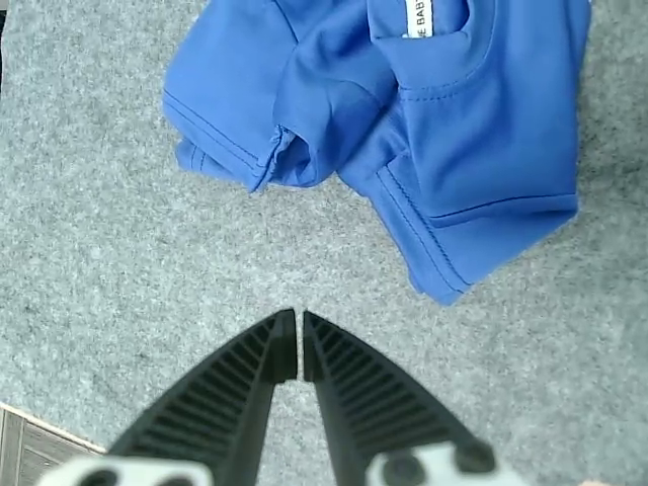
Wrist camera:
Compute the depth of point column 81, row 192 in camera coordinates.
325 millimetres
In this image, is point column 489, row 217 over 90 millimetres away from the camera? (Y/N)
Y
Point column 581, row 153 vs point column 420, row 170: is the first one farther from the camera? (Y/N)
Y
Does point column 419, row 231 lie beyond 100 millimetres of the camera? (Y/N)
Y
